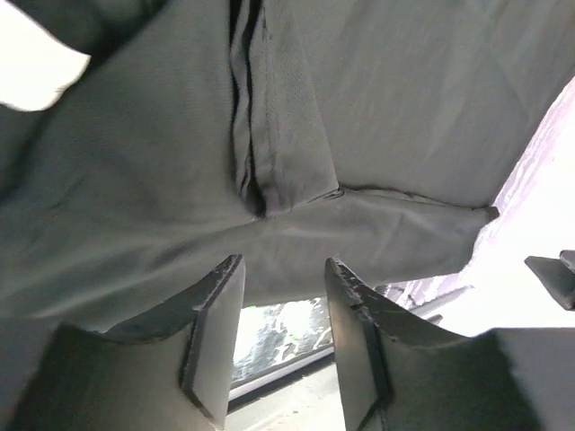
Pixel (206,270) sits 0.203 m from the camera.
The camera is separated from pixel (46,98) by 0.108 m.
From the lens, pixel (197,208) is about 0.177 m away.
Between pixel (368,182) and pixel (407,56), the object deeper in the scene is pixel (368,182).
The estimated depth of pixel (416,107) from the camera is 0.262 m.
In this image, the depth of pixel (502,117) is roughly 0.383 m.
